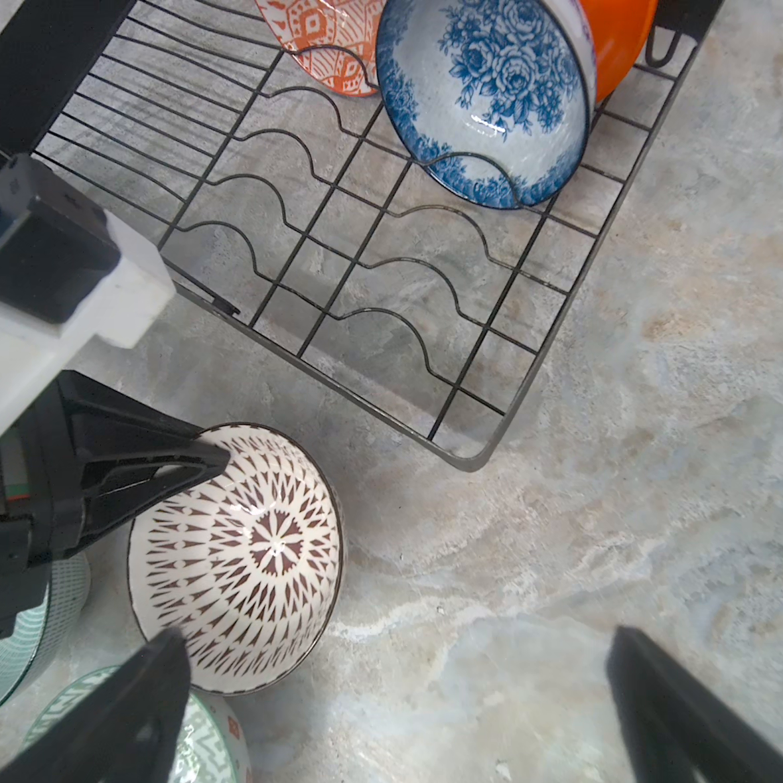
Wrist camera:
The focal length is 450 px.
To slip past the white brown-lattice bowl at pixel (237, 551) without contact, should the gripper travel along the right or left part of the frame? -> right
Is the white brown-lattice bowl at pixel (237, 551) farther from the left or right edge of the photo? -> right
